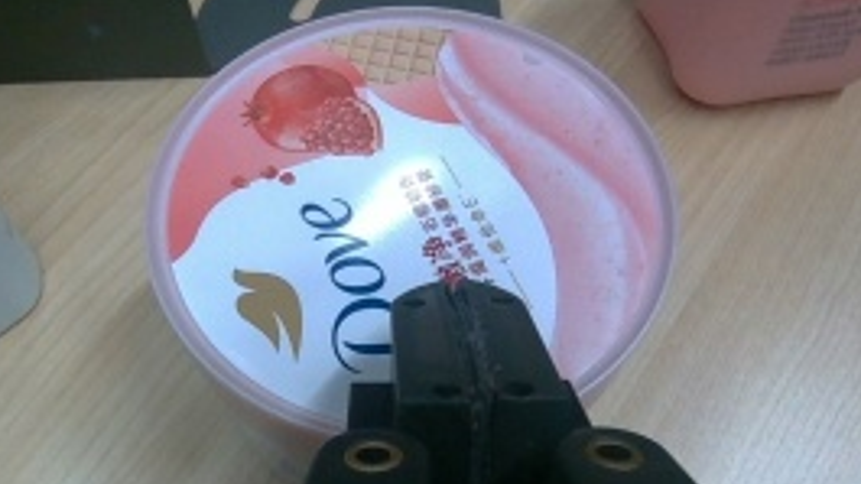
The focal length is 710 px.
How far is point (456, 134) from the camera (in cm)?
12.5
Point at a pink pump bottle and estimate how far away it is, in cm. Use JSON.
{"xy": [774, 8], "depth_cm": 18.9}
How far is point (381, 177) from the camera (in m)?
0.119
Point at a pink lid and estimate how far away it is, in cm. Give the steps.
Position in the image: (407, 151)
Edge pixels: (152, 251), (663, 175)
Size in the image = √((663 - 152)² + (251 - 175)²) = 517 px
Actual size ≈ 8.2 cm
Distance = focal length × actual size / size in the image = 710 × 8.2 / 517 = 11.3 cm
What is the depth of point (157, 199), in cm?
11.6
